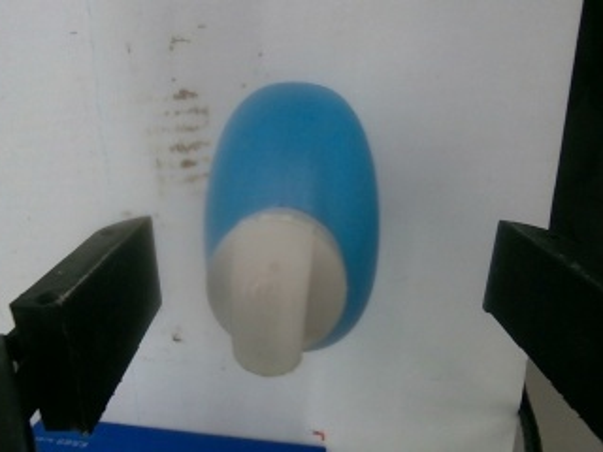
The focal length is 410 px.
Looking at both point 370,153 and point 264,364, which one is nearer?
point 264,364

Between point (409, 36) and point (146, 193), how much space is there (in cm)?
20.2

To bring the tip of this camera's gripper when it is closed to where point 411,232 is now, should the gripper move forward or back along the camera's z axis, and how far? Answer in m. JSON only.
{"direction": "forward", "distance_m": 0.166}

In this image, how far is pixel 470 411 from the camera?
311 mm

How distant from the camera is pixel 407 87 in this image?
258mm

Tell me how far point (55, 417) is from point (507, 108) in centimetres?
27.5

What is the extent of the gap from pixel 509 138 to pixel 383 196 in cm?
8.5

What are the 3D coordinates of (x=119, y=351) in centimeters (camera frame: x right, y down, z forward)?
(-3.6, 2.5, 8.0)

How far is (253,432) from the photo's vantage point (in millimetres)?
329

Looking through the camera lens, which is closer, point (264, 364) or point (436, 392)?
point (264, 364)

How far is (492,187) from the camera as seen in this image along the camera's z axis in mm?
269

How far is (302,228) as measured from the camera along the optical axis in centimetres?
9.2

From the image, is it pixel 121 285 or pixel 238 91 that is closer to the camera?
pixel 121 285

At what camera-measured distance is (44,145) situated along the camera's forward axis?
28.4cm

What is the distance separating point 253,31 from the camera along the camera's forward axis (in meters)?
0.26

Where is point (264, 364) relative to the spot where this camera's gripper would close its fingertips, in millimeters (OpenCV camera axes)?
(-12, 22, -26)

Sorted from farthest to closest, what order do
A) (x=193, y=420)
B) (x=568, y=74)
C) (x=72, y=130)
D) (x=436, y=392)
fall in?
1. (x=193, y=420)
2. (x=436, y=392)
3. (x=72, y=130)
4. (x=568, y=74)

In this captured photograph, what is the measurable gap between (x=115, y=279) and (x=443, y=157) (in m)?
0.23

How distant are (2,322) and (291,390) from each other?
0.24 metres

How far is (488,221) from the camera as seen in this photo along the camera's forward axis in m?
0.28

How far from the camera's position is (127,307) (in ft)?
0.27

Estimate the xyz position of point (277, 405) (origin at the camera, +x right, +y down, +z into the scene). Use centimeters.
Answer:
(-1.9, 14.2, 32.1)

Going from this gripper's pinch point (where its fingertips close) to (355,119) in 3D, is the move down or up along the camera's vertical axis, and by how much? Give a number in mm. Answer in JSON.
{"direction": "up", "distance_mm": 75}

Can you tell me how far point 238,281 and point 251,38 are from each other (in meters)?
0.21

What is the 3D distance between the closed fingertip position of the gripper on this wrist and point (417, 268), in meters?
0.19

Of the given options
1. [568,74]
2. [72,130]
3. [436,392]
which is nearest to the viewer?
[568,74]

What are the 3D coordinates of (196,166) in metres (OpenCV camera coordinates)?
(-0.072, -0.041, 0.279)
